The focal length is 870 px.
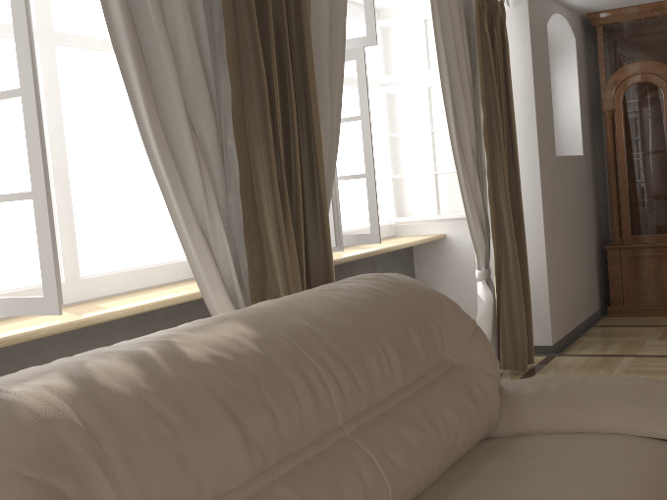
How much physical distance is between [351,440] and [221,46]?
1.52 metres

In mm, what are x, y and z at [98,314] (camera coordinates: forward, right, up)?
(2940, -780, -216)

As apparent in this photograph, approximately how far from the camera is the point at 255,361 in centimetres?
166

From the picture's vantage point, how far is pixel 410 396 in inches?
79.8

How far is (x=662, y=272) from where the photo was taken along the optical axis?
20.9 ft

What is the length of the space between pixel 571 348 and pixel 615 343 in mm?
300

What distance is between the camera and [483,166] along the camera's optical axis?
5.00m

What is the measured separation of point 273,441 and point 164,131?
1299mm

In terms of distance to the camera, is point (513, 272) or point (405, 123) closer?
point (513, 272)

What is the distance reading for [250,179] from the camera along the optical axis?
277cm

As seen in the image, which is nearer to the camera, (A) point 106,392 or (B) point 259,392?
(A) point 106,392

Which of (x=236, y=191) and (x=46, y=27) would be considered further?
(x=46, y=27)

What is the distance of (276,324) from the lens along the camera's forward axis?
1.85 m

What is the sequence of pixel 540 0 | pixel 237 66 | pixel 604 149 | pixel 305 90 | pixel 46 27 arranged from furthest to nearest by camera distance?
pixel 604 149, pixel 540 0, pixel 46 27, pixel 305 90, pixel 237 66

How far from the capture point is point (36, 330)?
2.71 m

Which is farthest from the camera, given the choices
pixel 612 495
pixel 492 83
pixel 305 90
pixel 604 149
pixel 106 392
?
pixel 604 149

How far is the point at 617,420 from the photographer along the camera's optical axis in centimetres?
220

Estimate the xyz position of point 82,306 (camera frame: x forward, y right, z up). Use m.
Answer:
(3.22, -0.91, -0.21)

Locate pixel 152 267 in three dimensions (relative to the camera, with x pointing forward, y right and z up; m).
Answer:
(3.71, -0.76, -0.07)

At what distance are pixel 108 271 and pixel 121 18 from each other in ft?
4.50

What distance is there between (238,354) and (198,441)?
28 cm

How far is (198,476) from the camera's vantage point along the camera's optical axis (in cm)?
138

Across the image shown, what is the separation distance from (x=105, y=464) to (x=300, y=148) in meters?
1.94
